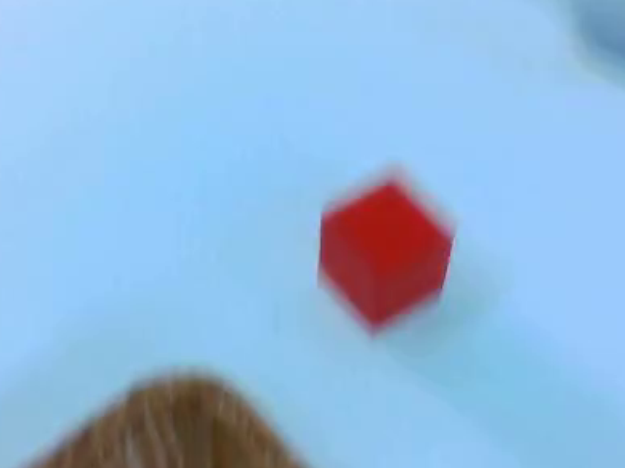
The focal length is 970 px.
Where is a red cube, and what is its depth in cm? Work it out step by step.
Location: (385, 247)
Edge pixels: (343, 199), (427, 302)
Span in pixels = √((427 − 343)² + (302 − 199)²) = 133 px
Actual span ≈ 7.0 cm
Depth = focal length × actual span / span in pixels = 970 × 7.0 / 133 = 51.1 cm
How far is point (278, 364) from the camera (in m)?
0.49
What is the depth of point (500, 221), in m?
0.54
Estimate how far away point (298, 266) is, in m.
0.53
